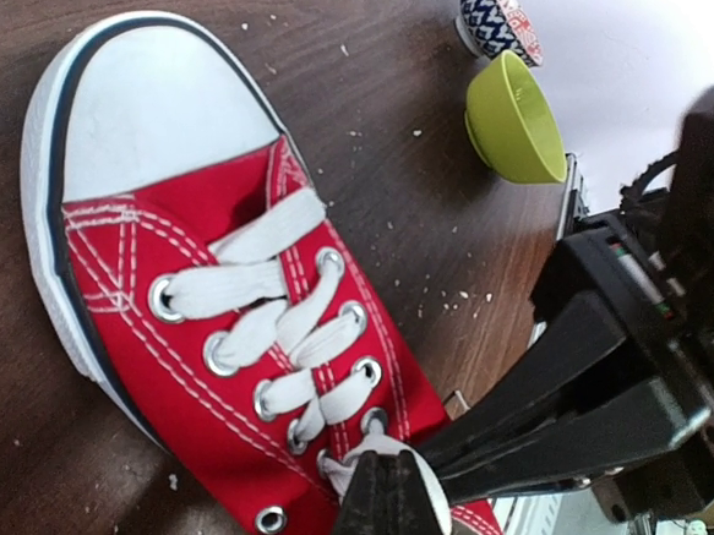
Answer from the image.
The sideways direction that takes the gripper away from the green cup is left.
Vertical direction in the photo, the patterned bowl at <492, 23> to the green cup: down.
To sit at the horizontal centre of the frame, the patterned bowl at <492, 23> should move left.
